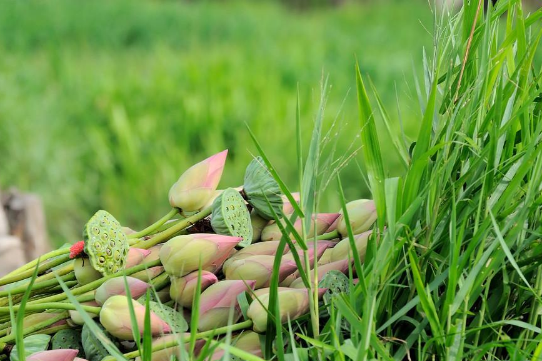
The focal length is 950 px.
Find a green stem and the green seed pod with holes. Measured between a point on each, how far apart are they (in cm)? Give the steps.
Green stem: at (173, 230), depth ≈ 119.2 cm
Green seed pod with holes: at (105, 243), depth ≈ 112.7 cm
Offset across the image ≈ 7.8 cm
Depth offset = 119.2 - 112.7 = 6.5 cm
Distance = sqrt(offset across the image^2 + depth offset^2) = sqrt(7.8^2 + 6.5^2) = 10.2 cm
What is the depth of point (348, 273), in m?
1.138
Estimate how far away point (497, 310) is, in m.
1.090
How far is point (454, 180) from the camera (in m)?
1.111
